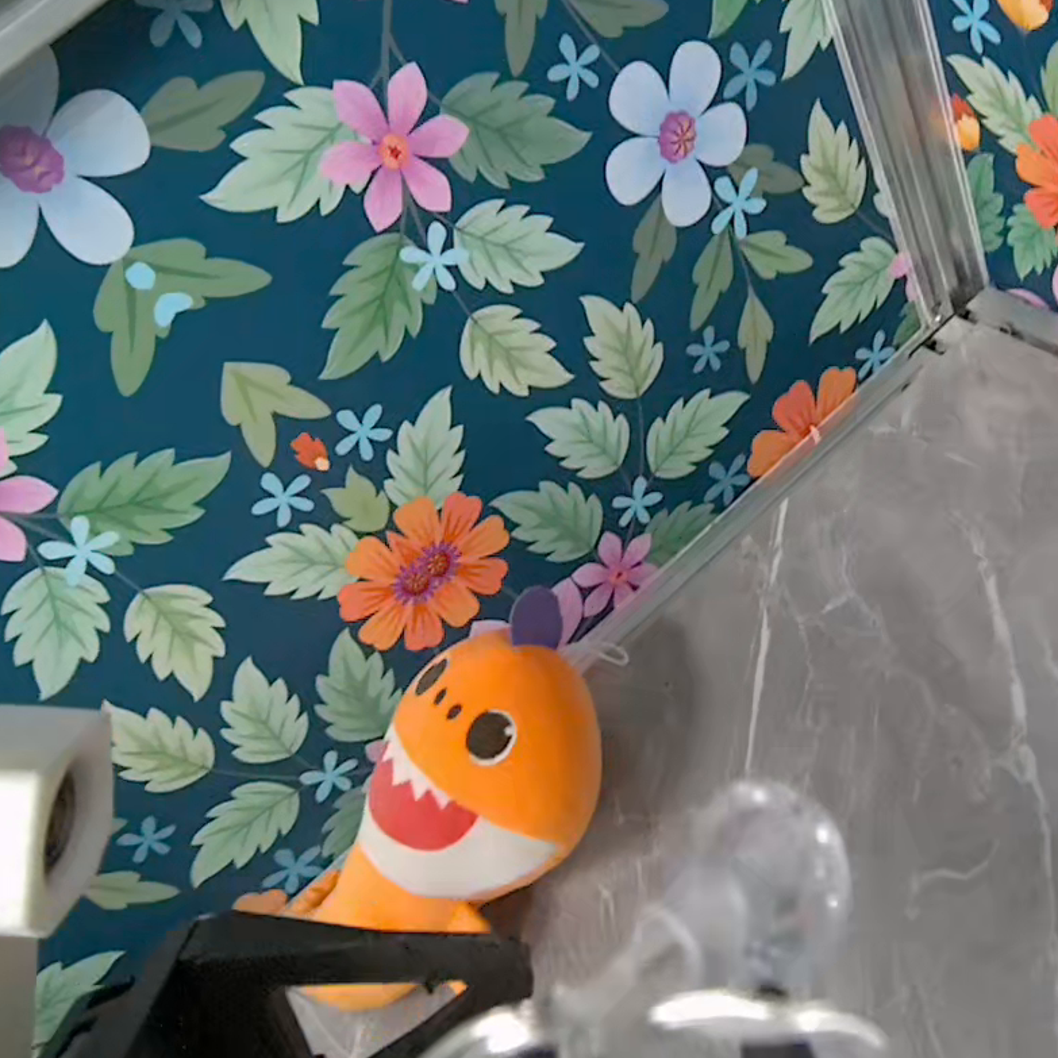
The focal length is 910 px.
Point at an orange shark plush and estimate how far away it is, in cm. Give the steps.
Location: (485, 774)
Edge pixels: (386, 734), (578, 839)
Size in the image = sqrt((578 - 386)^2 + (839 - 734)^2) = 219 px
Real size: about 10.1 cm
Depth = focal length * real size / size in the image = 910 * 10.1 / 219 = 42.0 cm
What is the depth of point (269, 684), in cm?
52.3
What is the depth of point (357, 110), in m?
0.417
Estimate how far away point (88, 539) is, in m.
0.442
